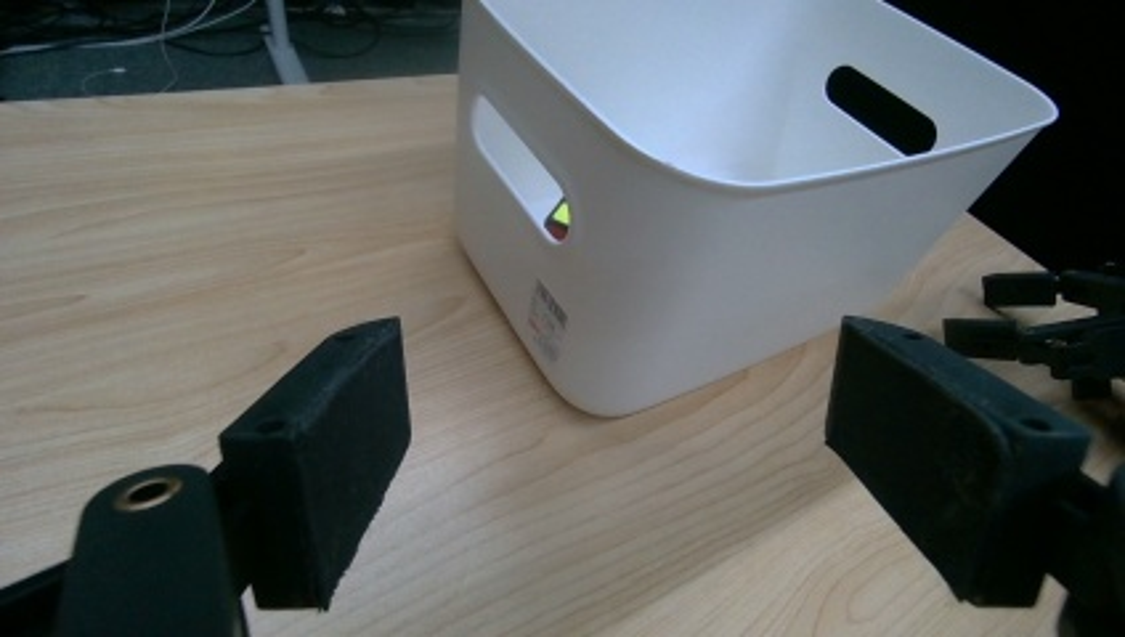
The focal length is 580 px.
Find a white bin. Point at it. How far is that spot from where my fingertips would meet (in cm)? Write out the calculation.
Where the fingertips would meet: at (615, 352), depth ≈ 11.2 cm
White bin: at (654, 110), depth ≈ 37.5 cm
Forward = object depth - fingertip depth = 37.5 - 11.2 = 26.3 cm
Right of the fingertips ≈ 5.1 cm
Down from the fingertips ≈ -14.3 cm
Distance = √(forward² + right² + down²) = √(26.3² + 5.1² + (-14.3)²) = 30.4 cm
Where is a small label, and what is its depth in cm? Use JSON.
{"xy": [547, 317], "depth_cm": 25.2}
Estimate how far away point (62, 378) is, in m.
0.239
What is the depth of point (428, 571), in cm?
22.1
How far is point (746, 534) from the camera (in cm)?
25.8
